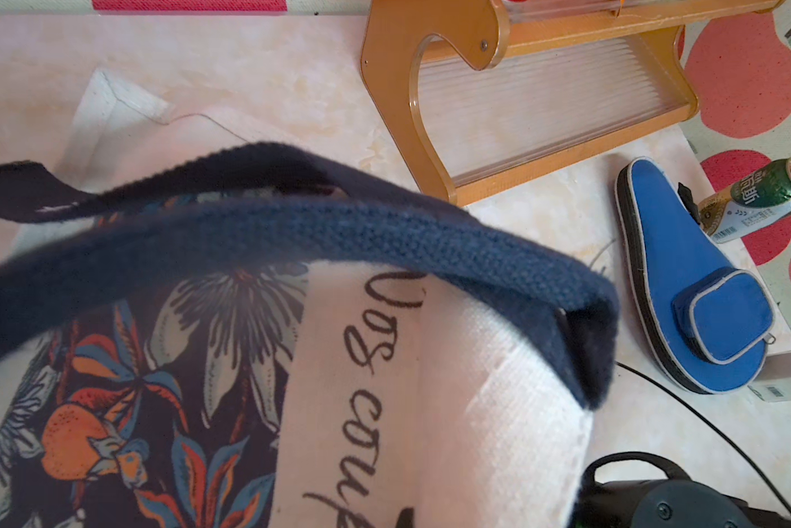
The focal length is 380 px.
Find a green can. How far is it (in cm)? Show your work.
Position in the image: (770, 192)
Opposite edges: (745, 177), (771, 223)
Size in the image = sqrt((771 - 745)**2 + (223 - 177)**2) = 53 px
Real size ~ 6.2 cm
Depth = focal length * real size / size in the image = 380 * 6.2 / 53 = 44.5 cm
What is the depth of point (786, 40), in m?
0.533
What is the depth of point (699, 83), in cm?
62.9
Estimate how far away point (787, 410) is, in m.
0.503
